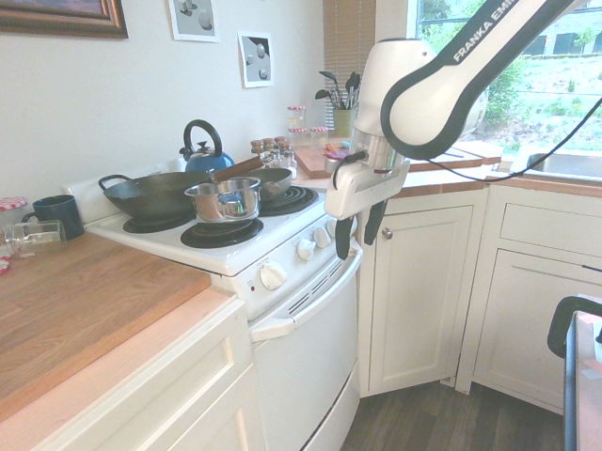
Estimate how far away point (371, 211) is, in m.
0.683
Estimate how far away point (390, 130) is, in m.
0.450
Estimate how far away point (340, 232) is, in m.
0.620
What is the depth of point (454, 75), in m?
0.395
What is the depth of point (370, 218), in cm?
68.9
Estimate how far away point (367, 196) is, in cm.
59.5
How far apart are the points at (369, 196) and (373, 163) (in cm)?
6.1
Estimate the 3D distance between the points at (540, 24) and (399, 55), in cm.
17.6
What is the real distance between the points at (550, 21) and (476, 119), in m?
0.143
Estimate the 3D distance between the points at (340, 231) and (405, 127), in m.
0.235
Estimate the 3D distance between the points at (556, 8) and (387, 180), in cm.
32.2
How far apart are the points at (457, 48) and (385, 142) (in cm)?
17.4
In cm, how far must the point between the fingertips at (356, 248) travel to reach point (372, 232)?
4.7
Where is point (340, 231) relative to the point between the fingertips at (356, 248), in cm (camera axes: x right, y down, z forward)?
-3.6, -3.2, -5.9
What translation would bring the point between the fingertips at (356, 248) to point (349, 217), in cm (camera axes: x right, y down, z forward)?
-2.4, -5.5, -8.8
